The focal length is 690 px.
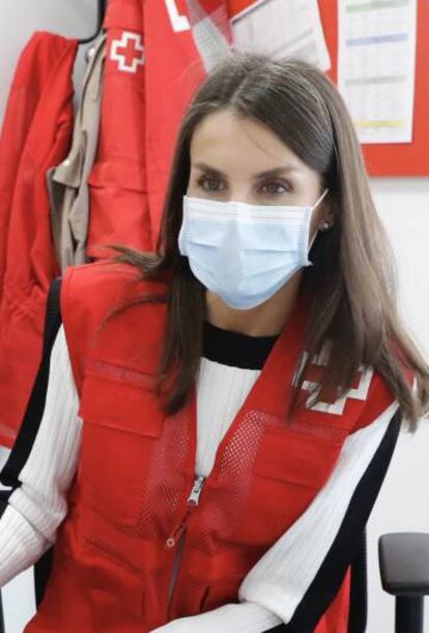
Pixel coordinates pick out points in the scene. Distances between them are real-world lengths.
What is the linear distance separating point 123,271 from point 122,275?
2cm

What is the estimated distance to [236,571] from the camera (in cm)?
101

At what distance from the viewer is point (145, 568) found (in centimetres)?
99

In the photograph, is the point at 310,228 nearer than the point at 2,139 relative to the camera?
Yes

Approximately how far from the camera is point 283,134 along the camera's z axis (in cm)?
90

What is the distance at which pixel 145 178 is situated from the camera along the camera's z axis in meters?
1.53

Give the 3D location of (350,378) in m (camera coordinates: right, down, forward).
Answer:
(0.19, 0.09, 0.97)

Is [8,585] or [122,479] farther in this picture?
[8,585]

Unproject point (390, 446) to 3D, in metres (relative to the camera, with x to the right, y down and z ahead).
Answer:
(0.25, 0.19, 0.99)

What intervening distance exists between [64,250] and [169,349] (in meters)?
0.65

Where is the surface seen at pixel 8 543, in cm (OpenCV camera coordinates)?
(-30, 33, 99)

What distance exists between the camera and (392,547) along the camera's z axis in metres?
1.04

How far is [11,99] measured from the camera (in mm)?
1580

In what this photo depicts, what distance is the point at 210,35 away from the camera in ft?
5.33

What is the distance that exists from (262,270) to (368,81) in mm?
829

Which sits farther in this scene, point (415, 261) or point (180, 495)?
point (415, 261)

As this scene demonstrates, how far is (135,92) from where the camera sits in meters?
1.53

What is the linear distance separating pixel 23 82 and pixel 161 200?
432mm

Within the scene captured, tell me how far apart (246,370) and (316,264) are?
198 mm

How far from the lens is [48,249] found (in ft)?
5.20

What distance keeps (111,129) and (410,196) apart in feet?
2.33
